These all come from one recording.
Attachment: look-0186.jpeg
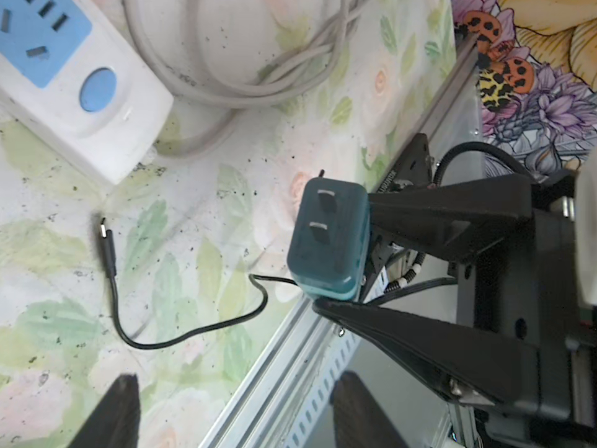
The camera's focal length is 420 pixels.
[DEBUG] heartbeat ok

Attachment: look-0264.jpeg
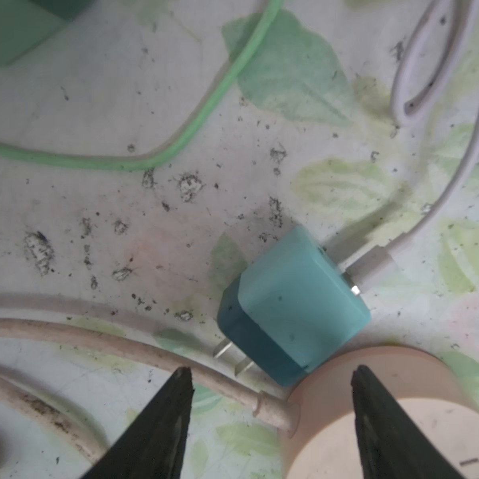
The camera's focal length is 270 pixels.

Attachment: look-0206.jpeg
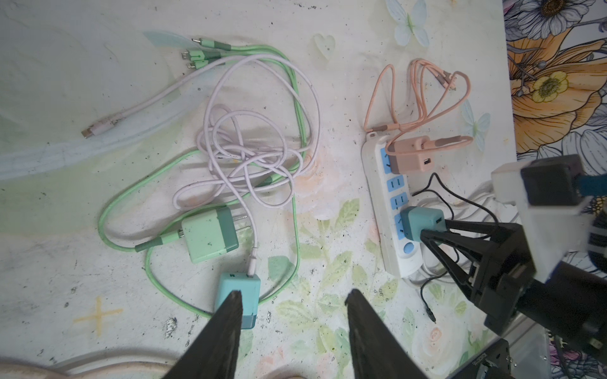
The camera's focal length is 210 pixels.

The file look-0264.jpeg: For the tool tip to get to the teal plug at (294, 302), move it 8 millimeters right, 24 millimeters up and 13 millimeters forward.
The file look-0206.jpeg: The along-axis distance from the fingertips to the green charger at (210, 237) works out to 99 millimeters.
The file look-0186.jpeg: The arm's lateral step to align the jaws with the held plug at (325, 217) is 37 millimeters right.
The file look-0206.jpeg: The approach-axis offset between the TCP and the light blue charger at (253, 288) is 89 millimeters.
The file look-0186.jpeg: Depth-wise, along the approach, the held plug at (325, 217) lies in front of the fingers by 80 millimeters.
